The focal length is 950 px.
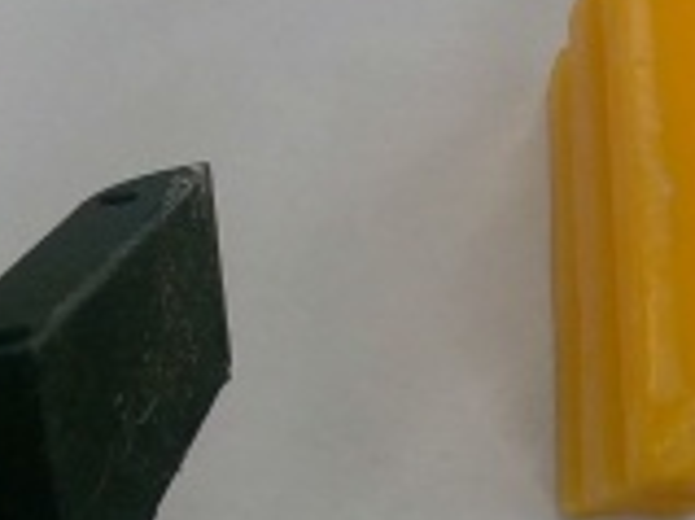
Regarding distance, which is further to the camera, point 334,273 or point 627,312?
point 334,273

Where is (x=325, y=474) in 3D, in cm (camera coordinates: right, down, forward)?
(-0.4, 4.4, 19.9)

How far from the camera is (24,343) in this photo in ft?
0.246

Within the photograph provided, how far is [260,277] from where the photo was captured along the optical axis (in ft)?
0.705

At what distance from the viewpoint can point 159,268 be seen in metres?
0.095

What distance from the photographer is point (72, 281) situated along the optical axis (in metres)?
0.083

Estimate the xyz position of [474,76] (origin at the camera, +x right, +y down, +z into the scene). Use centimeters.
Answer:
(3.2, -4.5, 23.3)

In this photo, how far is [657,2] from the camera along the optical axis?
159 mm

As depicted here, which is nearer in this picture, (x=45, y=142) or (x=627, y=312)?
(x=627, y=312)

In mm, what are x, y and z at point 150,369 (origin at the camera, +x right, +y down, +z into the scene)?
(-18, 10, 93)

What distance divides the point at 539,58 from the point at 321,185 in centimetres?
6.4

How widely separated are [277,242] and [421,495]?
0.065m

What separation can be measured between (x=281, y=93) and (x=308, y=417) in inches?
3.09

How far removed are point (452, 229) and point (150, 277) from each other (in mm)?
133

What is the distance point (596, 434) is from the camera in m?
0.168

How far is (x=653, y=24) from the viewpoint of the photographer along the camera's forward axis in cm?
15.7

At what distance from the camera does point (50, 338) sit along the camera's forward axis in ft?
0.250

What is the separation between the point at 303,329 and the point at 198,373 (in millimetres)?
106

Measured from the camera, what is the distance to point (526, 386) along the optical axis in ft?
0.668

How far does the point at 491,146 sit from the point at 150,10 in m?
0.090
